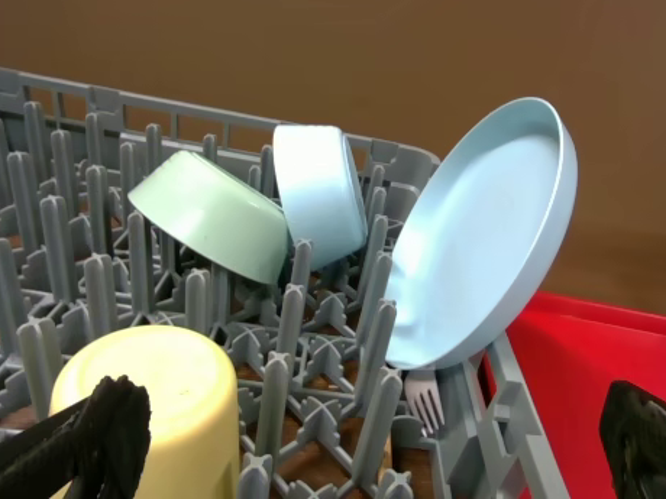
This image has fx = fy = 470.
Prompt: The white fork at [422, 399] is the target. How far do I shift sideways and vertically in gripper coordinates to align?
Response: 29 millimetres right; 143 millimetres down

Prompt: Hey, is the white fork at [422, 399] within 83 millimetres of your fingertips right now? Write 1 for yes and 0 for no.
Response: 0

